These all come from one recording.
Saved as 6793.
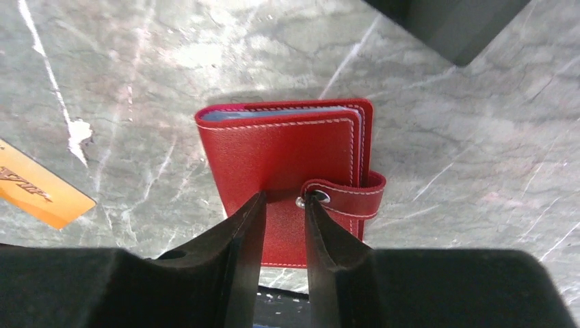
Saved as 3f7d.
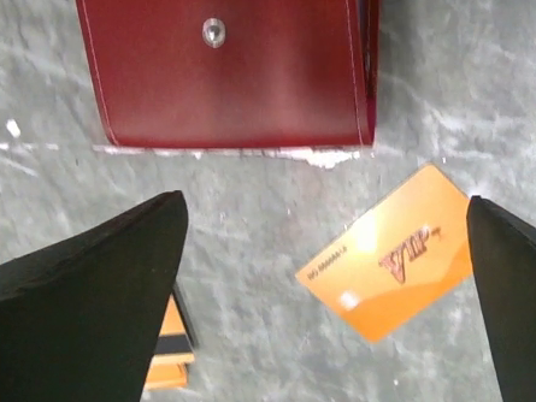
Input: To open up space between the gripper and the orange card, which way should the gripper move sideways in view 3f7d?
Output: left
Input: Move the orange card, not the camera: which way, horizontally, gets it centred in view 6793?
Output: right
